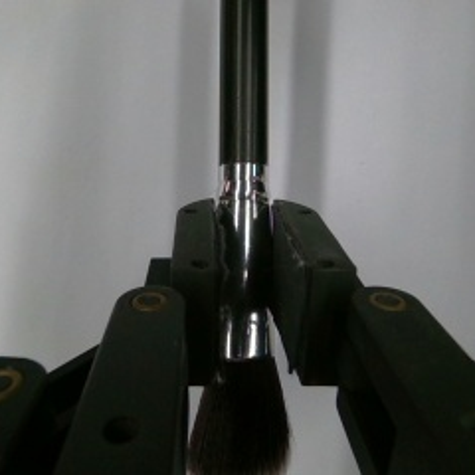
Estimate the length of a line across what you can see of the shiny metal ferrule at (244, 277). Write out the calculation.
True size: about 4.0 cm
Opposite edges: (242, 163), (247, 356)
Apparent size = sqrt((247 - 242)^2 + (356 - 163)^2) = 193 px
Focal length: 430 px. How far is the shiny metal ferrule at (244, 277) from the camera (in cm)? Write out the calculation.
Depth = focal length * true size / apparent size = 430 * 4.0 / 193 = 8.9 cm
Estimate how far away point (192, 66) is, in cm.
15.6
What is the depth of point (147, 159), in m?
0.154
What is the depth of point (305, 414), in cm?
14.3
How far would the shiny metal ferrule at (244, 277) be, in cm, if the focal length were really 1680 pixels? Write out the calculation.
Depth = focal length * true size / apparent size = 1680 * 4.0 / 193 = 34.8 cm
